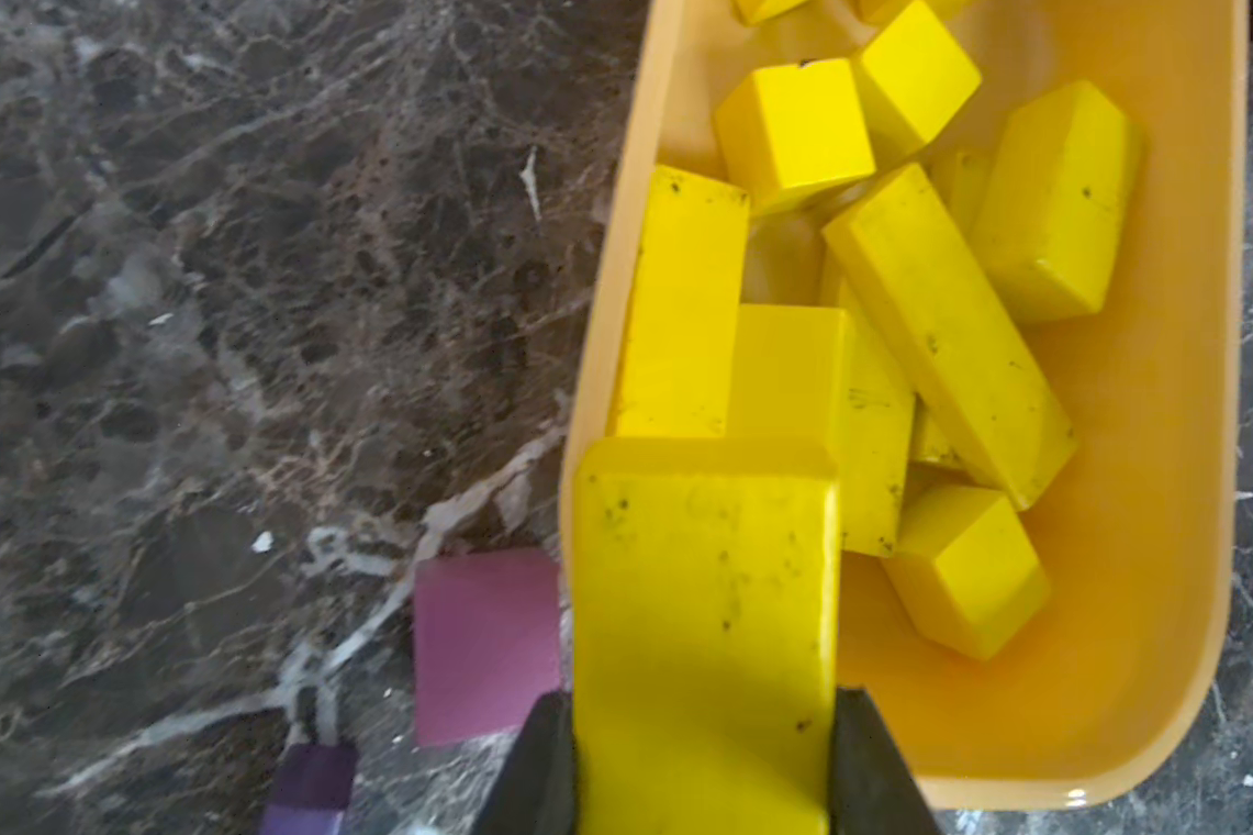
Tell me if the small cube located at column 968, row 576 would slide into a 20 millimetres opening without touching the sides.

no

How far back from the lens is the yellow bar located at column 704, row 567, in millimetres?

80 millimetres

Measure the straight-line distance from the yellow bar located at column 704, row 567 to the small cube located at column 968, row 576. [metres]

0.139 metres

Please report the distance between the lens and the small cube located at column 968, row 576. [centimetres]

19.3 centimetres

